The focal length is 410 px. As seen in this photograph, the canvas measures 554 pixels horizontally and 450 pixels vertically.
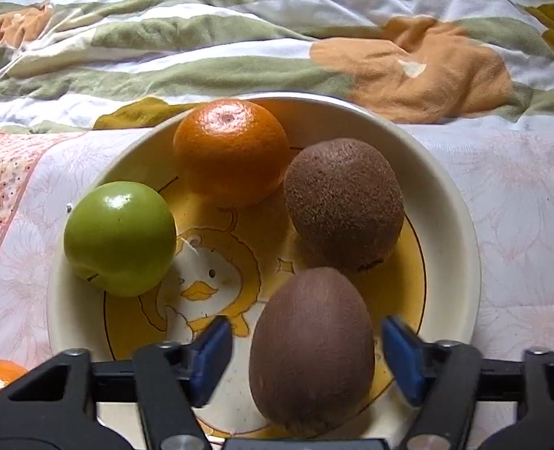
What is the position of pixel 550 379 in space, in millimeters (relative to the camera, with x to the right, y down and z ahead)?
(59, 34, 73)

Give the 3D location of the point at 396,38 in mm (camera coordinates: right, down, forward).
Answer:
(181, -289, 583)

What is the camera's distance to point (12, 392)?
6.5 cm

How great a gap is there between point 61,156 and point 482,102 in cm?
49.6

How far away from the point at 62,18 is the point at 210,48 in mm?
475

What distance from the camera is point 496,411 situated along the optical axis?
148 millimetres

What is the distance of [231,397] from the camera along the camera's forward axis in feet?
0.574

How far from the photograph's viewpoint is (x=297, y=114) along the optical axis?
0.227 meters

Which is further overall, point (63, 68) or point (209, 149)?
point (63, 68)

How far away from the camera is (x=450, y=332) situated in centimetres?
15.1

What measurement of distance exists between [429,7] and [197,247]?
596 millimetres

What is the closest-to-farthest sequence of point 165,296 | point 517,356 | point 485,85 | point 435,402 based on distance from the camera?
point 435,402 < point 517,356 < point 165,296 < point 485,85

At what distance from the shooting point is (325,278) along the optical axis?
147 millimetres

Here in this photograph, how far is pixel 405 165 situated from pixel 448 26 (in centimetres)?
50.2

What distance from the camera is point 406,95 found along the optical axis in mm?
500

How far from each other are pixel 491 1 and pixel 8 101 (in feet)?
3.063

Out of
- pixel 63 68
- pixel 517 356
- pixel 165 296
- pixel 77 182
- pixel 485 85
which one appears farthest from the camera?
pixel 63 68

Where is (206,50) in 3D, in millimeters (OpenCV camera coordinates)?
(-113, -272, 611)

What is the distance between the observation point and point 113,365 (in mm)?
92

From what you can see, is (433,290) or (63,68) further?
(63,68)

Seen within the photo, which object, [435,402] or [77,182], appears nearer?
[435,402]

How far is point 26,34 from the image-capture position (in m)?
0.779

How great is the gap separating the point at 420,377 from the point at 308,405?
0.055 m
